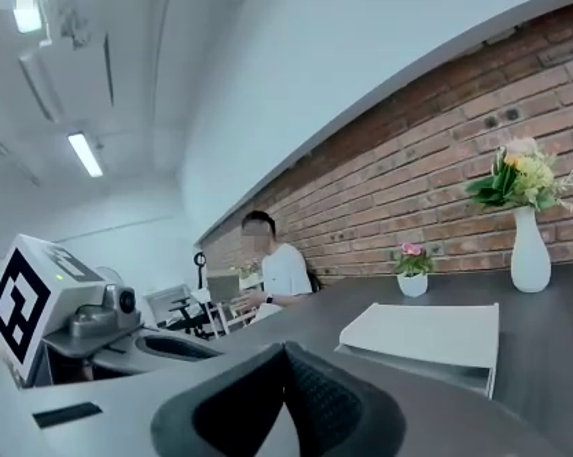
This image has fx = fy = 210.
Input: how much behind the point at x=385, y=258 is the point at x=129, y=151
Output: by 2046 mm
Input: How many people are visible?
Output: One person
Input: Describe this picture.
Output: A dark gripper reaches over a long dark table holding flowers and a white box-like object, with a black-and-white marker cube on the left and a bright room beyond.
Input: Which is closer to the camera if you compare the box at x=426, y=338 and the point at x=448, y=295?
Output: The box at x=426, y=338, it seems.
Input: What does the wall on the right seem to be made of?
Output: Its lower part seems to be made of reddish-brown bricks.
